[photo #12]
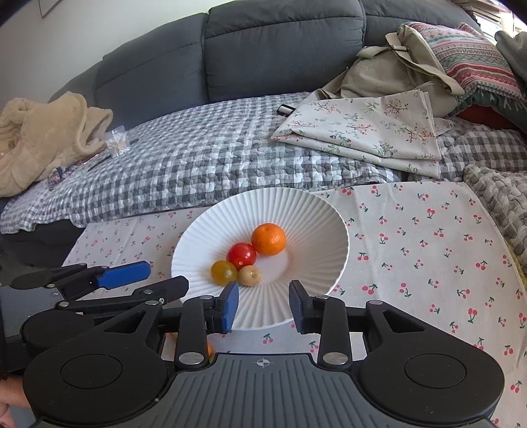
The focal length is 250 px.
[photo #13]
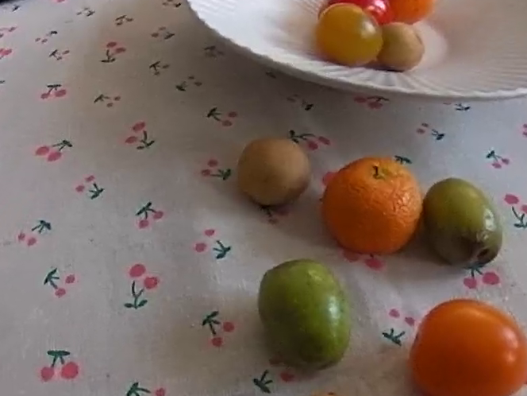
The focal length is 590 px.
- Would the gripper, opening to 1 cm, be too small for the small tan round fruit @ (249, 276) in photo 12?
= Yes.
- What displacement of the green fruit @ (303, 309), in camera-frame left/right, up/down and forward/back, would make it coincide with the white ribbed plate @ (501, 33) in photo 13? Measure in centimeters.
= right 10.4, up 14.7, forward 12.2
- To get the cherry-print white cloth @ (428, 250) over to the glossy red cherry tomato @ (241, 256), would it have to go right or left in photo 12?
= left
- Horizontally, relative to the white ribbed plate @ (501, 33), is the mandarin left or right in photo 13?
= left
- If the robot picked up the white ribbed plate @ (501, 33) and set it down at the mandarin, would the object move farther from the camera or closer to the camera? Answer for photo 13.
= closer
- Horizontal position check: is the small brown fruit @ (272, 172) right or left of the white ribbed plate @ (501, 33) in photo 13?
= left
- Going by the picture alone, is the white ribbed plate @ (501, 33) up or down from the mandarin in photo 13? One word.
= up
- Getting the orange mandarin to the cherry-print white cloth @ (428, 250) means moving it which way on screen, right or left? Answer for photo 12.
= right
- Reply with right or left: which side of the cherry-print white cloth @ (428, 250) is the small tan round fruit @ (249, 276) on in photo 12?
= left
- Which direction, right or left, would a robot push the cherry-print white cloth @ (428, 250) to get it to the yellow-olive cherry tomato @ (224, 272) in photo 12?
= left
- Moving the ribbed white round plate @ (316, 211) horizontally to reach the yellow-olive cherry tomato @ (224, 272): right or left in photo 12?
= left
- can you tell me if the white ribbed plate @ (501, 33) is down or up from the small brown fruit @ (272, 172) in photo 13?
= up
